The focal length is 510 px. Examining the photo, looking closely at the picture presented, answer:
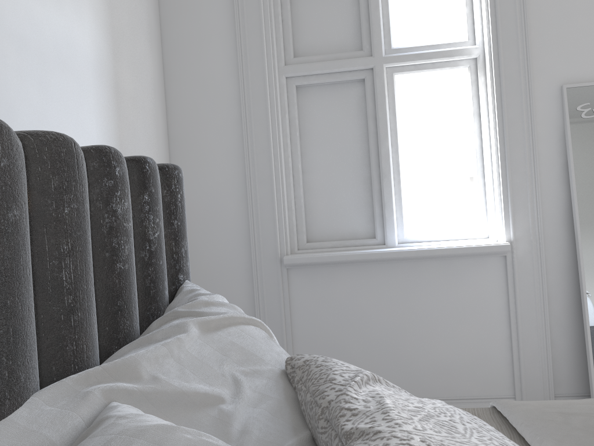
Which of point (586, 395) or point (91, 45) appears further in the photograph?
point (586, 395)

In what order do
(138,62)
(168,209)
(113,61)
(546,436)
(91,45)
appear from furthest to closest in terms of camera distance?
(138,62) → (113,61) → (91,45) → (168,209) → (546,436)

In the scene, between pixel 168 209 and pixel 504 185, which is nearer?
pixel 168 209

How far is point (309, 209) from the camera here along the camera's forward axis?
2.76 metres

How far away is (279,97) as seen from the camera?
2.67 m

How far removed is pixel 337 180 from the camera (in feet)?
9.01

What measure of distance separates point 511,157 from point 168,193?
1.83m

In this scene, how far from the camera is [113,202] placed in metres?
0.95

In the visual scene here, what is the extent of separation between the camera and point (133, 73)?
2317 millimetres

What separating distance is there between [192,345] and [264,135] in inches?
71.0

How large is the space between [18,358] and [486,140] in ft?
7.84

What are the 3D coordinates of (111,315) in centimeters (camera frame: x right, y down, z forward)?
(-33, 17, 93)

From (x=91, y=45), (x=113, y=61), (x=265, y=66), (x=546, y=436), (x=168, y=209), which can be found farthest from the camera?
(x=265, y=66)

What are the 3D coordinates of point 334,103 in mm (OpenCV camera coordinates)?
(199, -629, 2742)

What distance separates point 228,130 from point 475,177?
1.29 metres

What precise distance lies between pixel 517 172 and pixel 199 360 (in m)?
2.04

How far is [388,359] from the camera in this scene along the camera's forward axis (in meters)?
2.58

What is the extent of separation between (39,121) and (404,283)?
1.76 m

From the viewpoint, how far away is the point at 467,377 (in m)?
2.53

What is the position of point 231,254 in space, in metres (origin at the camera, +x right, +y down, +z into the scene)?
(-0.34, 0.17, 2.66)

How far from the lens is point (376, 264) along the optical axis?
258cm

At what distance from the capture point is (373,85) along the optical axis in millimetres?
2661

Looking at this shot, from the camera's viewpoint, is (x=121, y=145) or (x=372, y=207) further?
(x=372, y=207)
